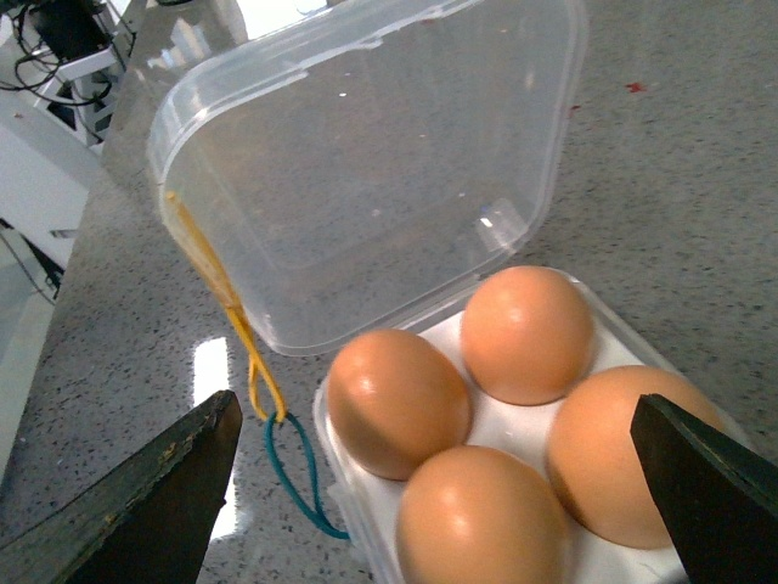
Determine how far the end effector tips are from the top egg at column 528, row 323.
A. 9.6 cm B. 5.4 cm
B

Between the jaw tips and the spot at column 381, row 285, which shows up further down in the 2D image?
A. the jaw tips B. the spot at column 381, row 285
A

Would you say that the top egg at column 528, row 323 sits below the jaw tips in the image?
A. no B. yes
A

